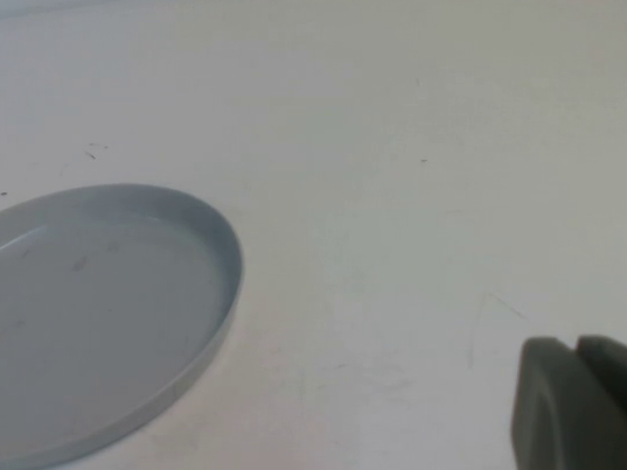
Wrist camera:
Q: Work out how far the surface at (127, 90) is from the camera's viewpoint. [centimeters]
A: Approx. 58.6 centimeters
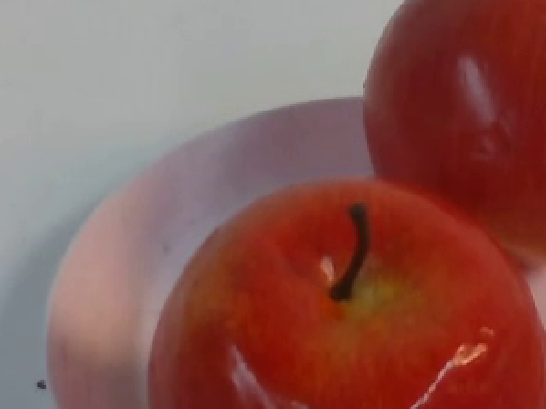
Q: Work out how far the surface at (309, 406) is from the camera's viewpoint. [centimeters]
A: Approx. 18.6 centimeters
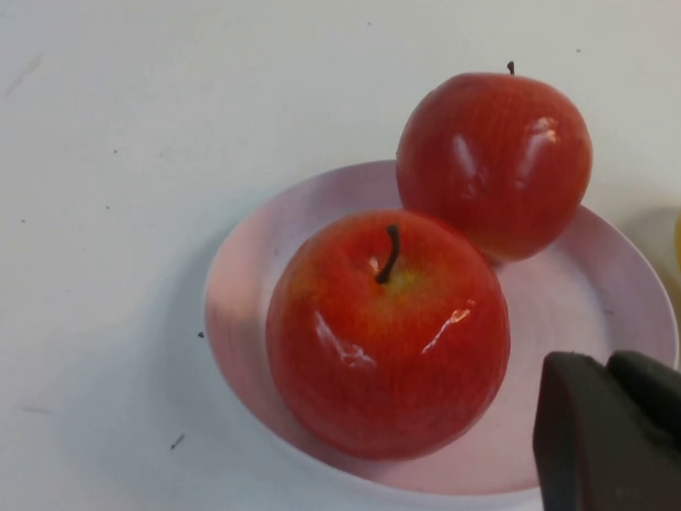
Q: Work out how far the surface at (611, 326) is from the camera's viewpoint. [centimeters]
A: Approx. 27.6 centimeters
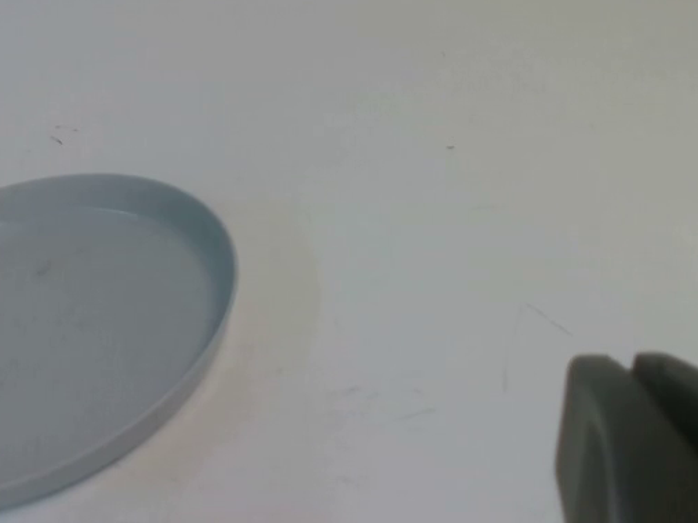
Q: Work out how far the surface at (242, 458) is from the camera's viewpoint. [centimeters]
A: Approx. 29.5 centimeters
